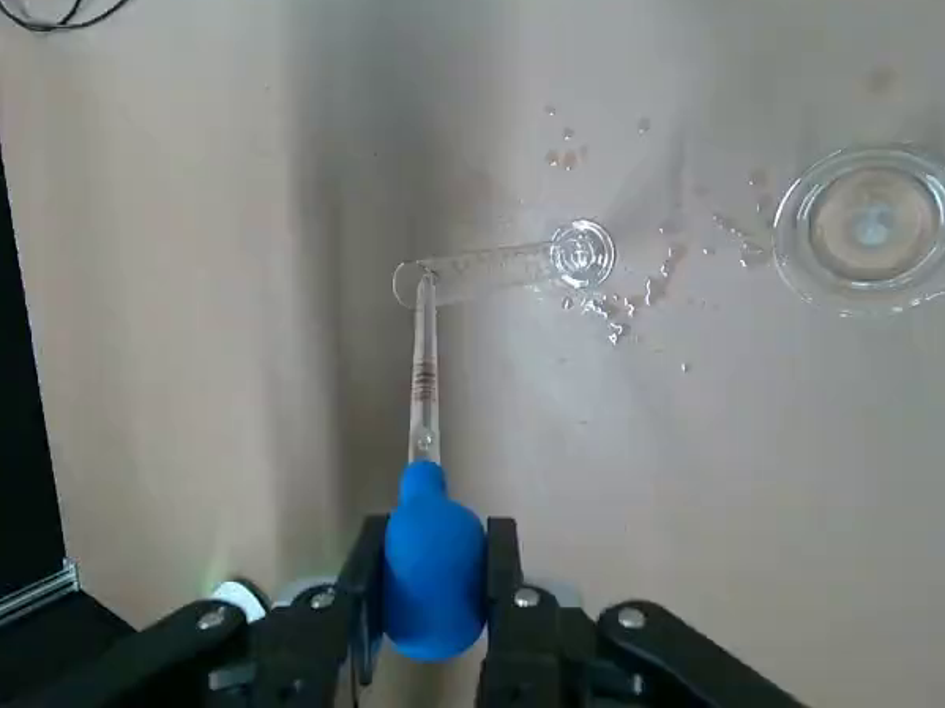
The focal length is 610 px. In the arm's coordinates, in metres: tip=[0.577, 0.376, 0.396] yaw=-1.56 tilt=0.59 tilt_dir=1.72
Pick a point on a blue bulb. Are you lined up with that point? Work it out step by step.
Blue bulb: at (431, 560)
Spot straight below the gripper: (744, 319)
Error right in the image: about 0.013 m (measured parallel to the ground, though from here the point appears left of the landing spot)
Error up in the image: about 0.012 m (measured parallel to the ground, though from here the point appears below the landing spot)
Image right, in the arm's axes = (cos(yaw), sin(yaw)) = (cos(-1.56), sin(-1.56)) = (0.011, -1.000)
Image up, in the arm's axes = (-sin(yaw), cos(yaw)) = (1.000, 0.011)
Move = error right * image right + error up * image up = 0.013 * (0.011, -1.000) + 0.012 * (1.000, 0.011) = (0.012, -0.013) m
Target = tip + move = (0.577, 0.376) + (0.012, -0.013) = (0.589, 0.363) m
Length of the move = sqrt(0.012^2 + (-0.013)^2) = 0.018 m
Lined up (within 0.02 m)? 0.018 < 0.02, so yes
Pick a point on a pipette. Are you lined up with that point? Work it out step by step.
Pipette: at (428, 470)
Spot straight below the gripper: (744, 319)
Error right in the image: about -0.009 m
Error up in the image: about 0.017 m (measured parallel to the ground, though from here the point appears below the landing spot)
Image right, in the arm's axes = (cos(yaw), sin(yaw)) = (cos(-1.56), sin(-1.56)) = (0.011, -1.000)
Image up, in the arm's axes = (-sin(yaw), cos(yaw)) = (1.000, 0.011)
Move = error right * image right + error up * image up = -0.009 * (0.011, -1.000) + 0.017 * (1.000, 0.011) = (0.017, 0.009) m
Target = tip + move = (0.577, 0.376) + (0.017, 0.009) = (0.594, 0.385) m
Length of the move = sqrt(0.017^2 + 0.009^2) = 0.019 m
Lined up (within 0.02 m)? 0.019 < 0.02, so yes
